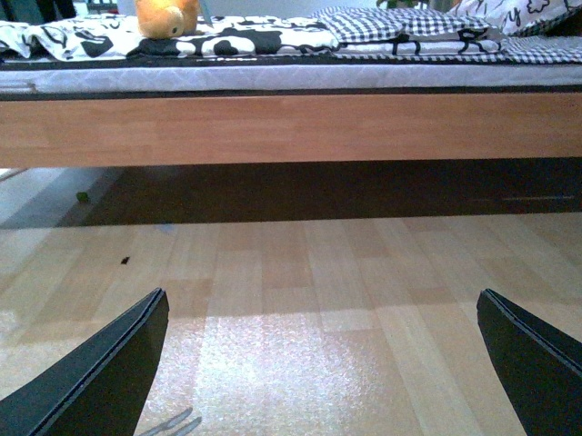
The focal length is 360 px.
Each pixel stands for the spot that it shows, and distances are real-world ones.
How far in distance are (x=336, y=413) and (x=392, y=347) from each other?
0.202m

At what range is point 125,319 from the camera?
85mm

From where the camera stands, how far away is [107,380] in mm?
73

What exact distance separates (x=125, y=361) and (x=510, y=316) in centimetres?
9.1

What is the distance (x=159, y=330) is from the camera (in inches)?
3.76

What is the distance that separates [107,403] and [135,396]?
0.036 feet

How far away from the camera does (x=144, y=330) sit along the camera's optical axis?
8.6 centimetres

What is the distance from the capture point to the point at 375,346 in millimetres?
769

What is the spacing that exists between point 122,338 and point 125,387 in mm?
11

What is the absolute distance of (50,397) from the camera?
0.207ft

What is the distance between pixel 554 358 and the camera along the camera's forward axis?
0.247 feet

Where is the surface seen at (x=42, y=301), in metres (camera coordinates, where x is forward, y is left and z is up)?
(0.878, 0.608, -0.195)

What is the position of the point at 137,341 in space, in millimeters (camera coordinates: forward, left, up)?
(83, 35, -28)

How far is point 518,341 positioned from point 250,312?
2.652ft

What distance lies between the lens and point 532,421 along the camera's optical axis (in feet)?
0.270

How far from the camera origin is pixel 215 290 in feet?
3.017

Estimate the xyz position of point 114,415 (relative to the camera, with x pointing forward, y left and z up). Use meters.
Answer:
(0.076, 0.038, -0.041)
